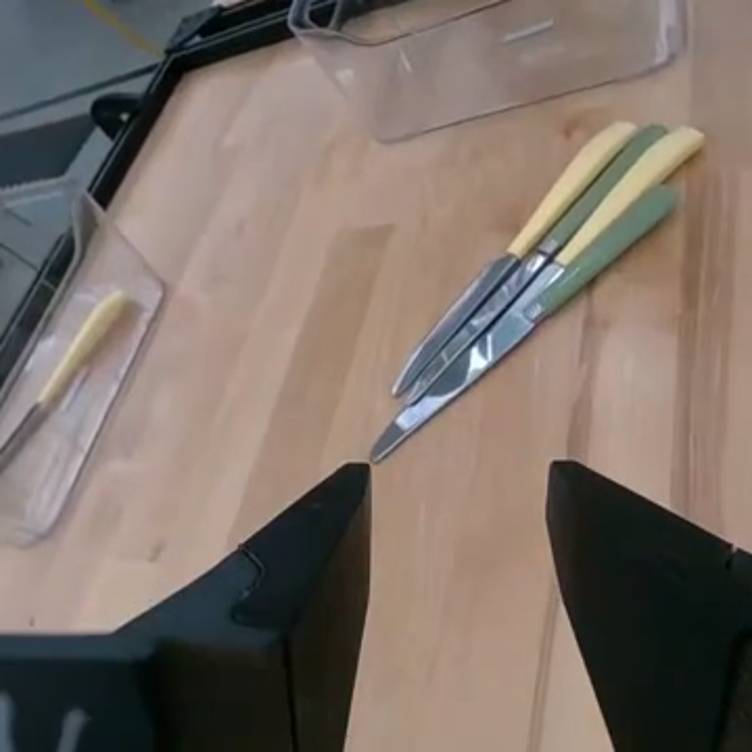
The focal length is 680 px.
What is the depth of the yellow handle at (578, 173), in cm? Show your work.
Physical size: about 11.0 cm
Endpoints: (510, 253), (624, 122)
Size in pixels = sqrt((624 - 510)^2 + (253 - 122)^2) = 174 px
Depth = focal length * physical size / size in pixels = 680 * 11.0 / 174 = 43.0 cm
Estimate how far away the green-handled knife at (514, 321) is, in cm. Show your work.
Physical size: about 21.2 cm
Endpoints: (378, 438), (670, 188)
Size in pixels = sqrt((670 - 378)^2 + (438 - 188)^2) = 384 px
Depth = focal length * physical size / size in pixels = 680 * 21.2 / 384 = 37.5 cm
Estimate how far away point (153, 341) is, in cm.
52.7
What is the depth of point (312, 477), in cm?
38.6
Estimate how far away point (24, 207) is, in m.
0.614
